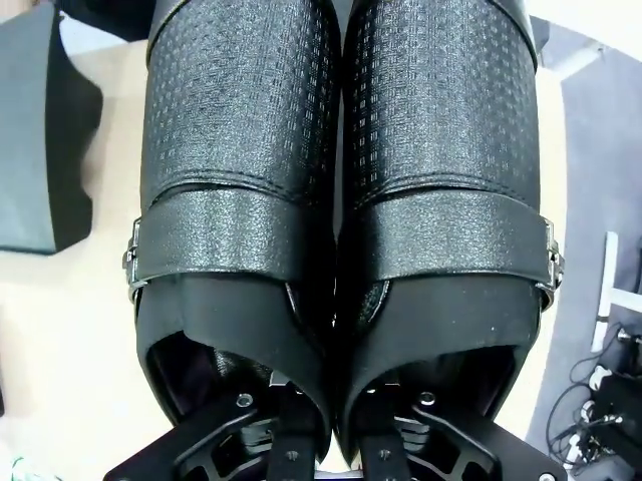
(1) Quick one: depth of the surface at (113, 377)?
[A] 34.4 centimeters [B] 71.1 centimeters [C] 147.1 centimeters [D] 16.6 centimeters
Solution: [A]
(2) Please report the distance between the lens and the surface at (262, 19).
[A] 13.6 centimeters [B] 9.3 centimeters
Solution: [B]
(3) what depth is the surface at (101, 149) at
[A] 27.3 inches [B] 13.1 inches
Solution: [B]
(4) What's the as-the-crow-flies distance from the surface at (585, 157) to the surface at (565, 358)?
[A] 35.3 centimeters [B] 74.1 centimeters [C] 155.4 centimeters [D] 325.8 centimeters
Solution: [B]
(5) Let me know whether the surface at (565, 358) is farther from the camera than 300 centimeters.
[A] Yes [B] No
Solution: [B]
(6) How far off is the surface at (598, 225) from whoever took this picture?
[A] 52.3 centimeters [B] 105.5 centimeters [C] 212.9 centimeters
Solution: [B]
